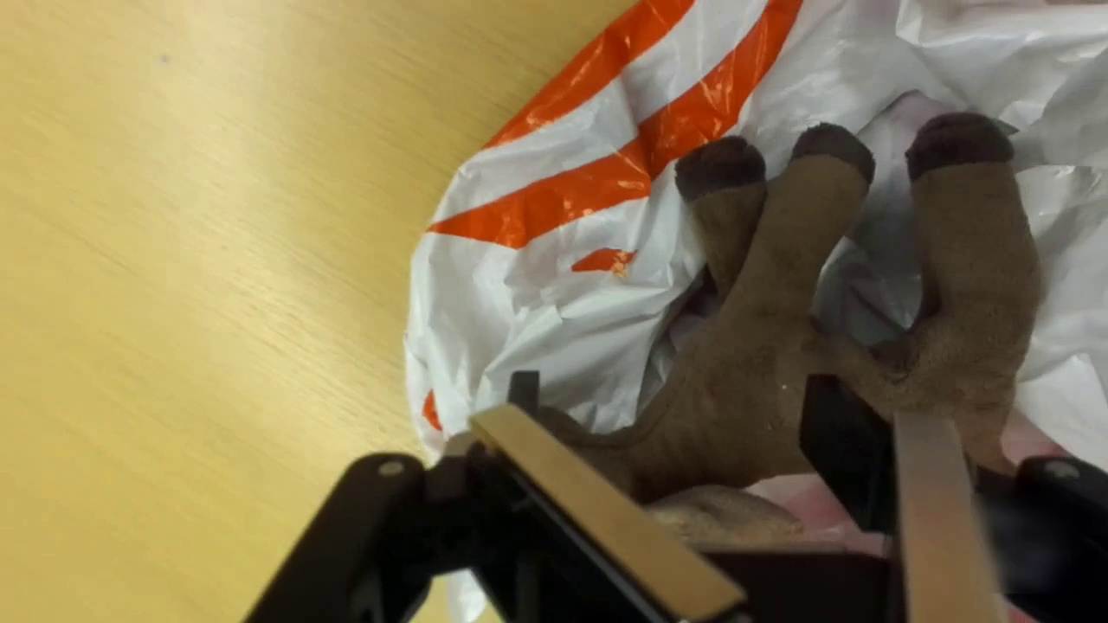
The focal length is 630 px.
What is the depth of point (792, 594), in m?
0.084
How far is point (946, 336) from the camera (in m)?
0.191
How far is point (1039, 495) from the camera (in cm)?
11.3
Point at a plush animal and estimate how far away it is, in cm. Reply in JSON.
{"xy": [713, 435], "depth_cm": 20.2}
